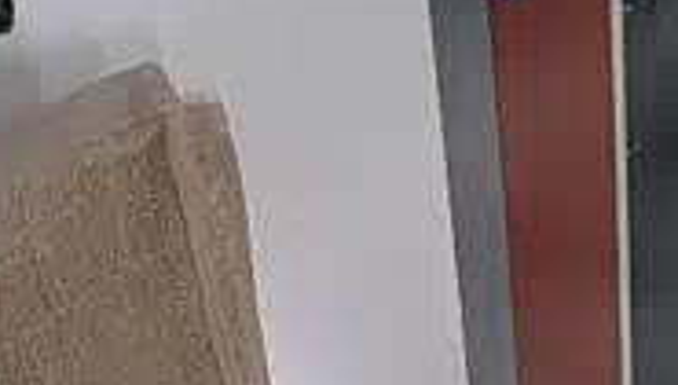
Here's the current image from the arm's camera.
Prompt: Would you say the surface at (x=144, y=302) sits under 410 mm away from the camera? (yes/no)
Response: yes

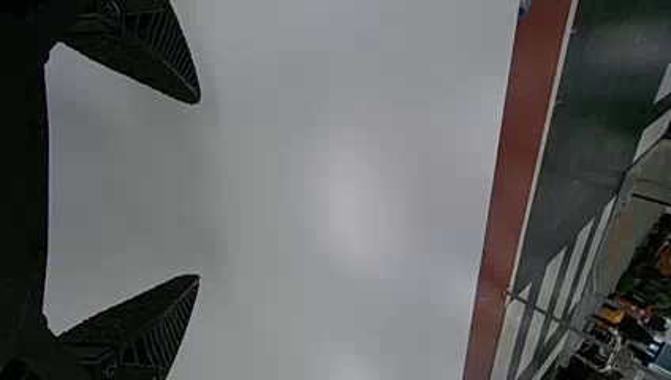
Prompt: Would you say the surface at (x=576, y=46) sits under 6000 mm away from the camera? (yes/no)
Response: yes

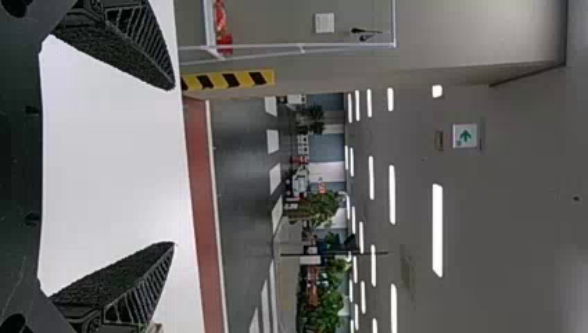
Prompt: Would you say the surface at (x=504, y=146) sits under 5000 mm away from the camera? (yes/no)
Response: yes

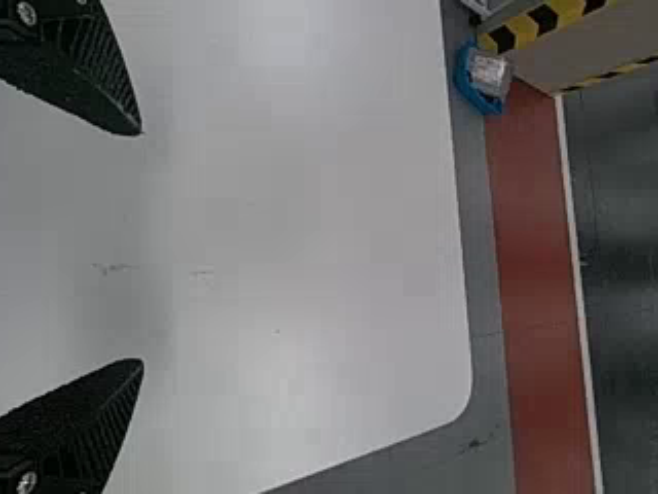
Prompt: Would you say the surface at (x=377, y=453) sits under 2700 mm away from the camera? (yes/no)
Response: yes

